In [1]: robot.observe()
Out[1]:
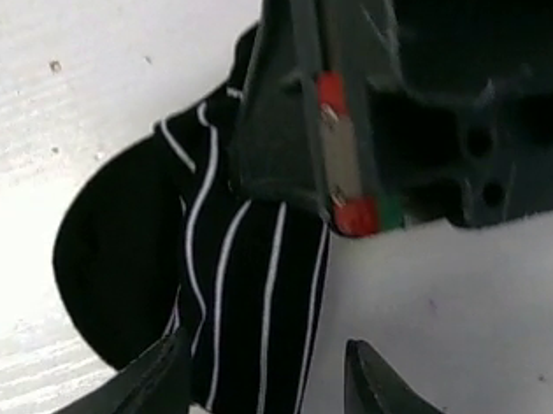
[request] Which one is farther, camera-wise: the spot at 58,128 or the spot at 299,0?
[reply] The spot at 58,128.
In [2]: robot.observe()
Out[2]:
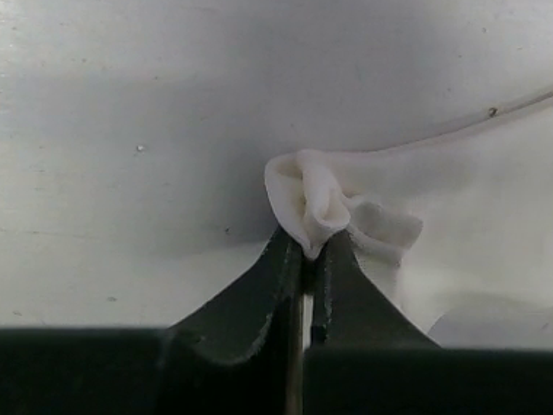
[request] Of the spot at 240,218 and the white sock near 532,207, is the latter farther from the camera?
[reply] Yes.
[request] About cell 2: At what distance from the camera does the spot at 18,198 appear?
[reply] 5.1 in.
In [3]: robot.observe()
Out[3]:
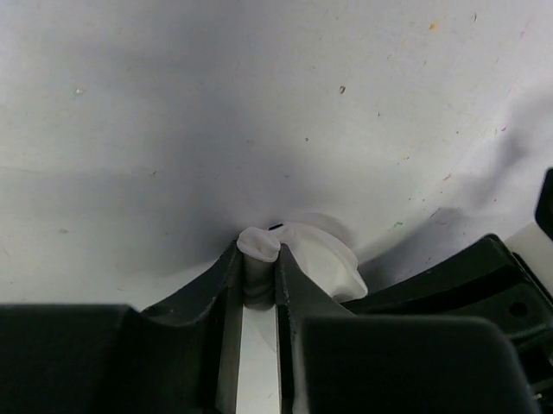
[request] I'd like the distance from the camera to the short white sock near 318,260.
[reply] 6.5 in.
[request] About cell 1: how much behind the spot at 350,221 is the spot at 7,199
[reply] 4.1 in.
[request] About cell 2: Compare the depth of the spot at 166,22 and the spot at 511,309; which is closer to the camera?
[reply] The spot at 166,22.
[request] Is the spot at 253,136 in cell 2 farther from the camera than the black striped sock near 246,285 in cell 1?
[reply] No.
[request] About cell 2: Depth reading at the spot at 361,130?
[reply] 5.4 in.
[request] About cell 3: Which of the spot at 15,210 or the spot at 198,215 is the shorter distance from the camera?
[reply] The spot at 15,210.
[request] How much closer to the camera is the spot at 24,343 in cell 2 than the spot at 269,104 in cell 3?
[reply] 3.3 in.
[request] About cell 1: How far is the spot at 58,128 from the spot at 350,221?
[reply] 5.0 in.
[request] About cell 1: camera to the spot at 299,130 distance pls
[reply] 5.5 in.
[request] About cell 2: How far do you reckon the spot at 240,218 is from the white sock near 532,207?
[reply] 3.7 in.
